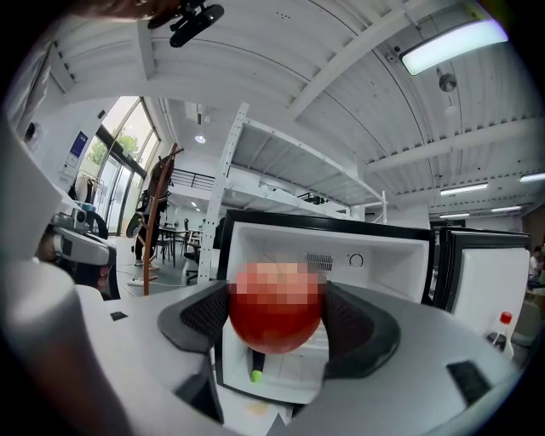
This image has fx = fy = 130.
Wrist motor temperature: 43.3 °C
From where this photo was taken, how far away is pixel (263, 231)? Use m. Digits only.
0.23
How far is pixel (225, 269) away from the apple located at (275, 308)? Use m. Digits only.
0.18
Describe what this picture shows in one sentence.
A gripper holds a round red object in front of an open white compartment with a black rim, in a large indoor space with white shelving and a white ceiling.
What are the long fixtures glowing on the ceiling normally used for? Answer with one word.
Lighting
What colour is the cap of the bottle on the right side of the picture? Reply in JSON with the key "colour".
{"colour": "red"}
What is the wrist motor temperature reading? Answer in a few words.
43.3 °C
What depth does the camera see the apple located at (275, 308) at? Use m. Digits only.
0.07
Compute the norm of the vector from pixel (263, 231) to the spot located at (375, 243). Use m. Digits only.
0.20
